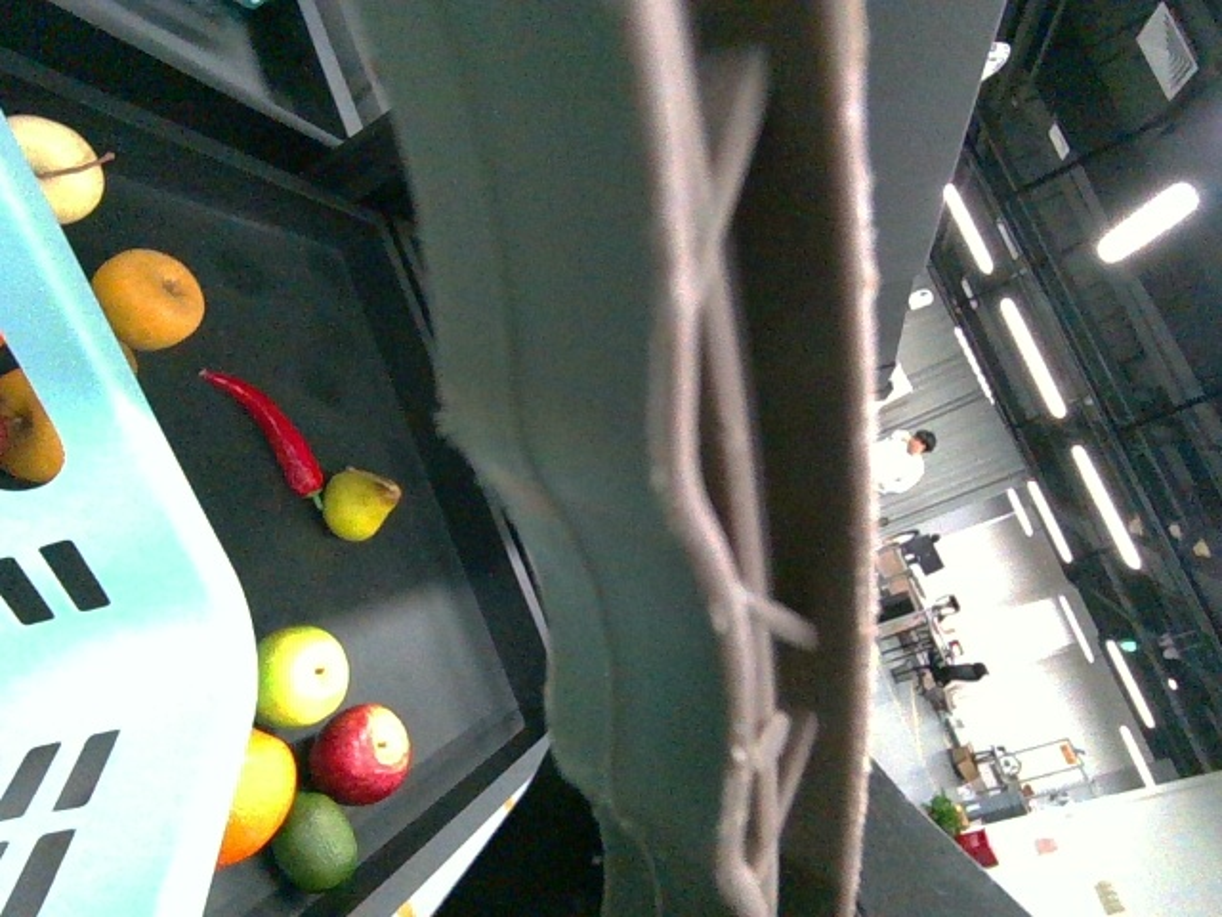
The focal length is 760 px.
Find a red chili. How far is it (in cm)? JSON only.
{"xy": [287, 440], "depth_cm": 69.1}
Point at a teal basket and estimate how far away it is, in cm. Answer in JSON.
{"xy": [125, 619], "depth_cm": 21.1}
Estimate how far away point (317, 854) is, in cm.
53.6
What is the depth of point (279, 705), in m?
0.562
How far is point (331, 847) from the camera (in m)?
0.542
